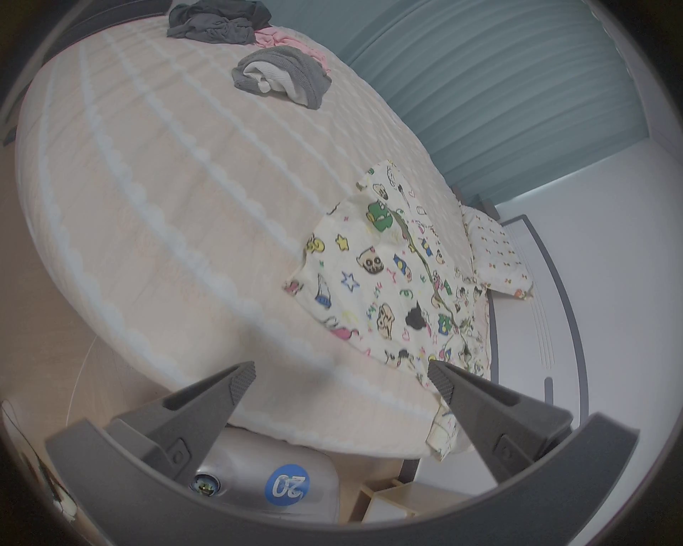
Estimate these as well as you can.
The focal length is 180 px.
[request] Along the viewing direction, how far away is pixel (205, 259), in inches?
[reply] about 5.0 in
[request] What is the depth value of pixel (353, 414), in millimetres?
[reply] about 170 mm
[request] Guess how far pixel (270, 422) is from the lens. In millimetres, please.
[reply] about 124 mm
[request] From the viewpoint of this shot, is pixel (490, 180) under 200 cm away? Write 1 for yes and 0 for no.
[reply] 1
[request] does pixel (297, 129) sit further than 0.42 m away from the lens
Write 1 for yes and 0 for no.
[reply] 0
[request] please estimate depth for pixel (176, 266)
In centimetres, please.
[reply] about 11.1 cm
